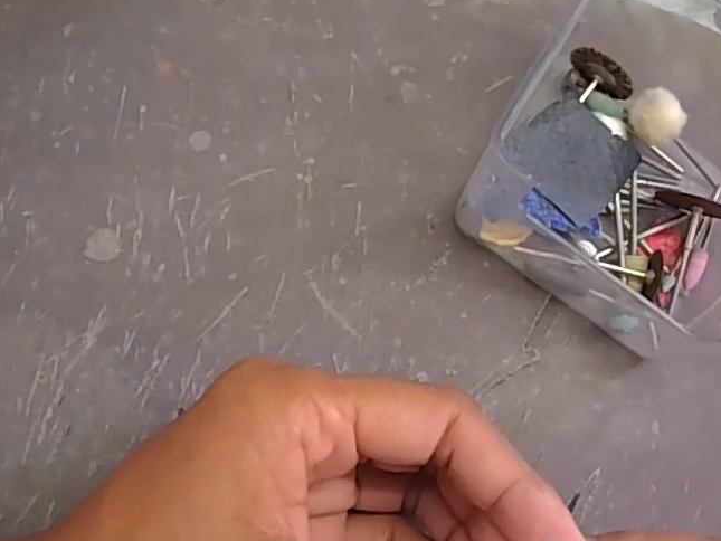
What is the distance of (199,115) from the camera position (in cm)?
20.9

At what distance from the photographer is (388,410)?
0.144 m

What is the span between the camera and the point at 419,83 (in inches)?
8.78

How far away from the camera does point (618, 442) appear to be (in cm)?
20.5

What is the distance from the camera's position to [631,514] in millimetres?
200

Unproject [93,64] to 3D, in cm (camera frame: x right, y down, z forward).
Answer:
(-8.8, -6.7, 20.7)

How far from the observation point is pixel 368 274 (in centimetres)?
20.5

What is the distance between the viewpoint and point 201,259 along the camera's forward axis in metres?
0.198

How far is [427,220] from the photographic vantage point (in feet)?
0.696

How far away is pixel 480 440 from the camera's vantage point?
5.63 inches
